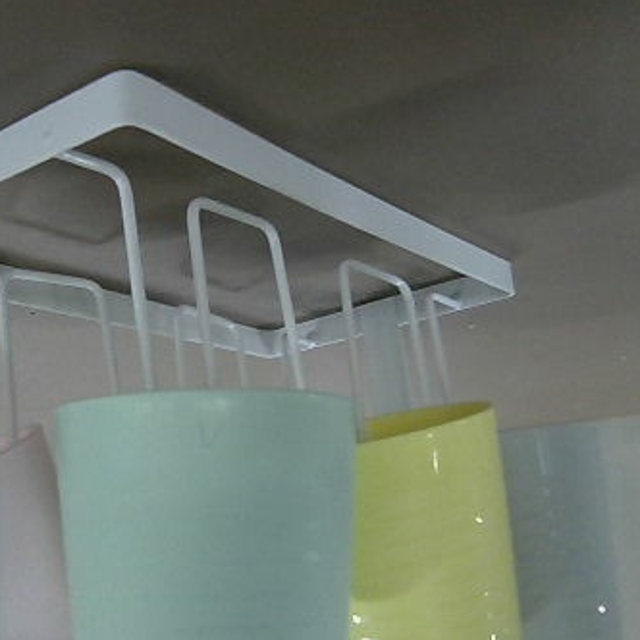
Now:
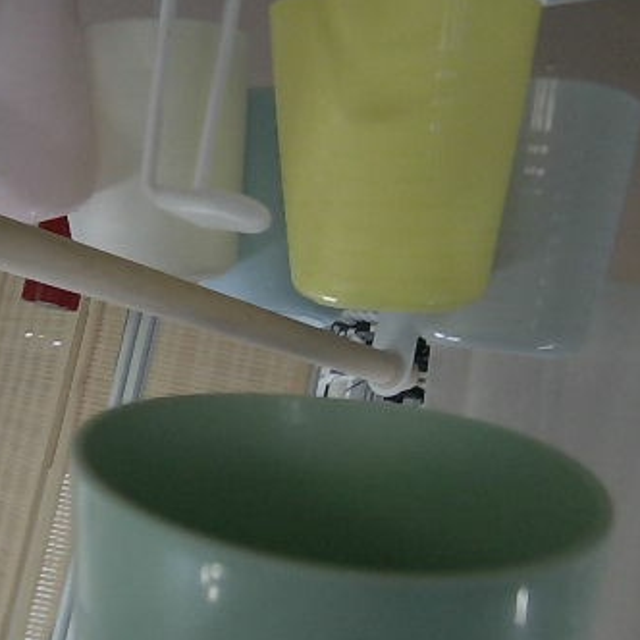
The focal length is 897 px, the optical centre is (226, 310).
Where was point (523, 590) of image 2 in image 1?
out of view
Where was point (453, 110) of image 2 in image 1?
[445, 541]
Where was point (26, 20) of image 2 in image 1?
[30, 556]
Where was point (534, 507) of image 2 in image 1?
out of view
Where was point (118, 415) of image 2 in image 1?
out of view
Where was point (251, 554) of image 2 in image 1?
out of view
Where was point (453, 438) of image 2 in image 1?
out of view
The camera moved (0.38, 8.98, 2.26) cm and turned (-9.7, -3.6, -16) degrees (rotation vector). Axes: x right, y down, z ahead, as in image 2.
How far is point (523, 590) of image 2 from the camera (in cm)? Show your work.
Match in image 1: out of view, so can't triangulate
Estimated depth ≈ 12.4 cm
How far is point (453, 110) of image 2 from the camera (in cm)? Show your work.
Match in image 1: (445, 541)
Lens distortion: small
Corrected for the turn = (445, 541) rotated by (9.7, 3.6, 16) degrees = (446, 446)
Shift in y = 446 - 110 = 336 px
Pixels from centre = 446 - 310 = 136 px
Depth = (focal length * move down - pixels from centre * move ahead) / shift = (897 * 8.98 - 136 * 2.26) / 336 = (8055.06 - 307.36) / 336 = 7747.7 / 336 = 23.1 cm
